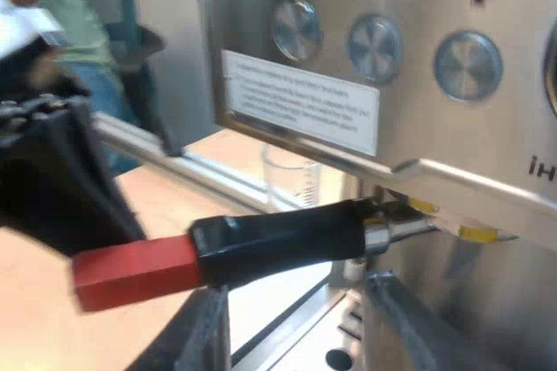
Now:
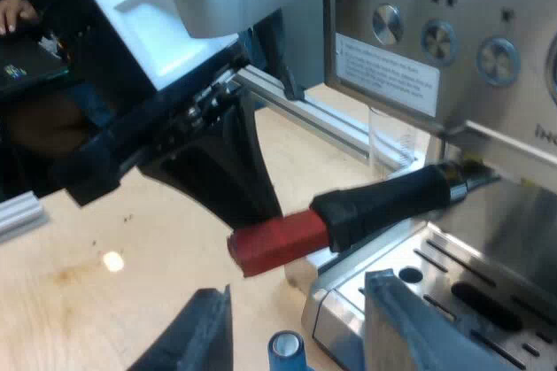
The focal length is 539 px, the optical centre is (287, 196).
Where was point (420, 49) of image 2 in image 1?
[347, 61]
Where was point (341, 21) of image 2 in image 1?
[229, 33]
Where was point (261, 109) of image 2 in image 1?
[134, 169]
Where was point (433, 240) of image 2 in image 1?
[357, 310]
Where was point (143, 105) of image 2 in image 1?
out of view
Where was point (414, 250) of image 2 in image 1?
[340, 327]
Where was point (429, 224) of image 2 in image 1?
[350, 292]
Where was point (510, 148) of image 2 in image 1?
[489, 192]
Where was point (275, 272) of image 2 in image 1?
hidden
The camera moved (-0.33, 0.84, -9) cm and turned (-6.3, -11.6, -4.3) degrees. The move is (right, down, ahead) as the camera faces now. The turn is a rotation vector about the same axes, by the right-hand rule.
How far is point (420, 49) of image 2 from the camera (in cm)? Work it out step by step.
In image 1: (347, 61)
Lens distortion: small
Without the rotation = (347, 61) rotated by (6.3, 11.6, 4.3) degrees = (479, -3)
Parallax in x = 479 − 420 = 59 px
Pixels from centre = 479 − 287 = 192 px
Depth = (focal length × move right − pixels from centre × move ahead) / parallax = (539 × (-0.33) − 192 × (-9)) / 59 = (-177.87 − (-1728)) / 59 = 1550.13 / 59 = 26.3 cm
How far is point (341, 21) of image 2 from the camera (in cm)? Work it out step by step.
In image 1: (229, 33)
Lens distortion: small
Without the rotation = (229, 33) rotated by (6.3, 11.6, 4.3) degrees = (354, -34)
Parallax in y = -34 − 21 = -55 px
Pixels from centre = -34 − 196 = -230 px
Depth = (focal length × move down − pixels from centre × move ahead) / parallax = (539 × 0.84 − (-230) × (-9)) / (-55) = (452.76 − 2070) / (-55) = -1617.24 / (-55) = 29.4 cm
